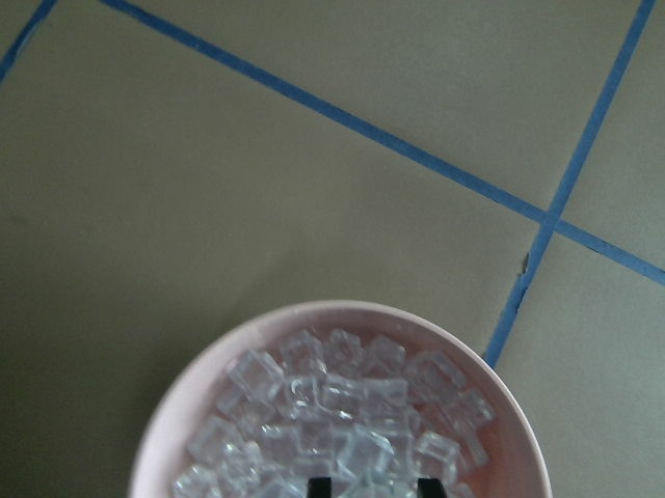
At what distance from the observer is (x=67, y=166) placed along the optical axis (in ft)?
1.14

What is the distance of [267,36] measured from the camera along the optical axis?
1.198ft

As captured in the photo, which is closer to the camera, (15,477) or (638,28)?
(15,477)

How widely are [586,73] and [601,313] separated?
0.18 m

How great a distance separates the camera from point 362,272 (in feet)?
1.13

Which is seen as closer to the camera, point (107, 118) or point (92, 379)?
point (92, 379)

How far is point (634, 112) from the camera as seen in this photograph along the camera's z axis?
36.7cm

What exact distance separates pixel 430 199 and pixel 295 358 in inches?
6.05

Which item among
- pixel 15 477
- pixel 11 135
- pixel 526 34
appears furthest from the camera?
pixel 526 34

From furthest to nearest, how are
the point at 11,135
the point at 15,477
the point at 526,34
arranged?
the point at 526,34, the point at 11,135, the point at 15,477

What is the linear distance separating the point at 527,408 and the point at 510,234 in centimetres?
12.3

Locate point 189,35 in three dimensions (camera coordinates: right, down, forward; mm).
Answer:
(-109, -160, 363)

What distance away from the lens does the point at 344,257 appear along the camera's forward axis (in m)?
0.34

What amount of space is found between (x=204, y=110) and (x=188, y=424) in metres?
0.22

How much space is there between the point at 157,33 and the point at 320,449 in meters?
0.32

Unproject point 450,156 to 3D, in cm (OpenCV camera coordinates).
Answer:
(8.7, -6.8, 35.7)

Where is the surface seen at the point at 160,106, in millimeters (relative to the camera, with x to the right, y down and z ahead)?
(-128, -104, 355)

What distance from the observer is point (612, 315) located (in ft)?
1.13

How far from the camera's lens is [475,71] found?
1.204 feet

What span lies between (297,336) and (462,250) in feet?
0.46

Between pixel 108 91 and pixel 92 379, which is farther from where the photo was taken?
pixel 108 91

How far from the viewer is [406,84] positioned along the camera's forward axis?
364 millimetres

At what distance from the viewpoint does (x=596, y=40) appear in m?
0.37
